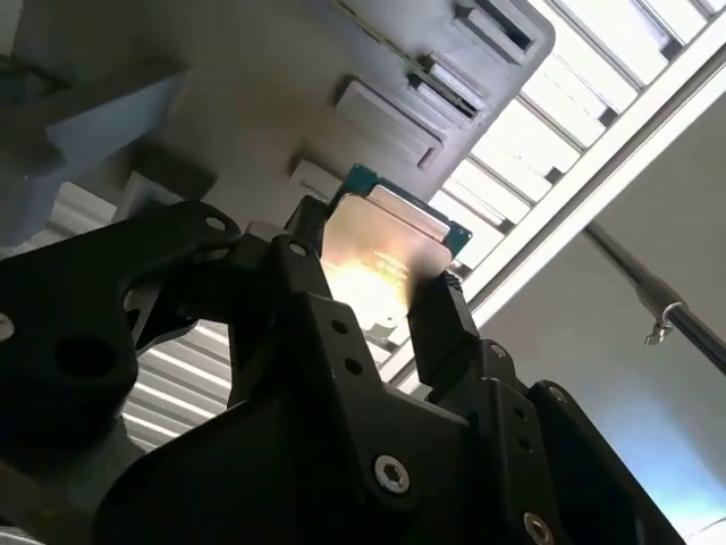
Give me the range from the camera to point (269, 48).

about 8.6 inches

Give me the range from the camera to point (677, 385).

about 60.6 inches

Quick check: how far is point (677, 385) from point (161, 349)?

about 69.6 inches

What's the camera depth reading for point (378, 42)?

about 8.5 inches

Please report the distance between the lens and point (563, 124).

about 9.7 inches

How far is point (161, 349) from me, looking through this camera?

about 12.9 inches

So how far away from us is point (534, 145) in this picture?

about 9.9 inches

